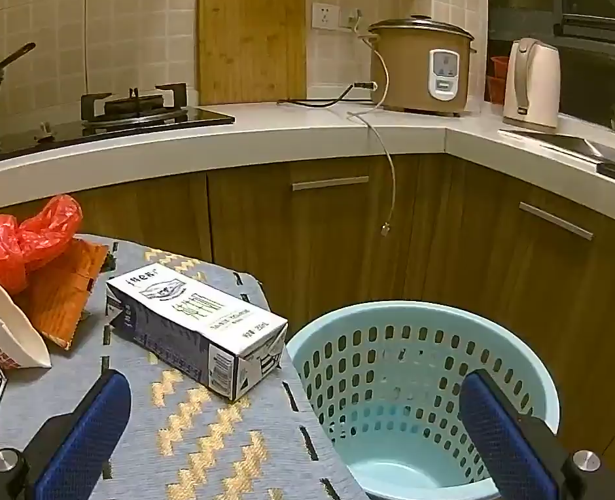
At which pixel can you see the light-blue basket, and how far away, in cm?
(431, 358), 46.2 cm

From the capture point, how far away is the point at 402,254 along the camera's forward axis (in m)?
0.792

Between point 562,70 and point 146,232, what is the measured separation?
121.8cm

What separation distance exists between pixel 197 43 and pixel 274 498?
1074 millimetres

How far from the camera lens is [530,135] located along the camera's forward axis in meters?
0.680

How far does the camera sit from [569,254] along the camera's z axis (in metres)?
0.524

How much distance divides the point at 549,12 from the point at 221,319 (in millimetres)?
1351

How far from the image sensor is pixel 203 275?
0.381m

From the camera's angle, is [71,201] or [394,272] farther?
[394,272]

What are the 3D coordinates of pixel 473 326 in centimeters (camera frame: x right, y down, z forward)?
(18.8, 8.5, 42.4)

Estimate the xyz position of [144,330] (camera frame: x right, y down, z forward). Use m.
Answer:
(-0.115, 0.056, 0.266)

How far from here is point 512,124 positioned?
93.3 cm

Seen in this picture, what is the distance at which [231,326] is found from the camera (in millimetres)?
245

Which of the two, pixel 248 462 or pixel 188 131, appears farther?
pixel 188 131

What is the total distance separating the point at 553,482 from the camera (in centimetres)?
6.1

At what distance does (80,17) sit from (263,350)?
1025 mm

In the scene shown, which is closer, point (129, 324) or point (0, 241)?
point (0, 241)

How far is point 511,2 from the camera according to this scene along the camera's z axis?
3.511ft
